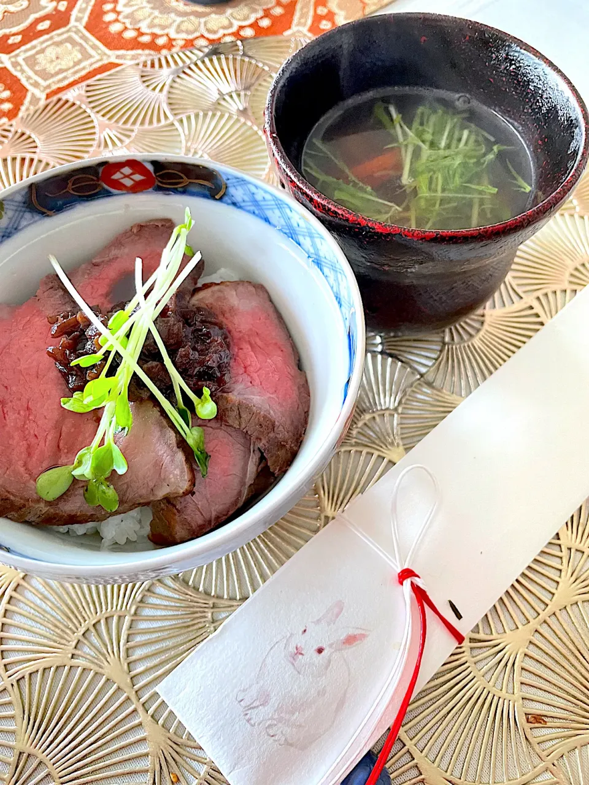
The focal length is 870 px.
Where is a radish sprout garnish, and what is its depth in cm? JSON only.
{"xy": [117, 386], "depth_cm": 22.9}
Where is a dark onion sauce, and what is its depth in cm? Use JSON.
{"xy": [176, 334], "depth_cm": 24.4}
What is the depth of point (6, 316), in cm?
25.4
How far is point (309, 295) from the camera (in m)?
0.255
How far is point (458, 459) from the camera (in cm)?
26.9
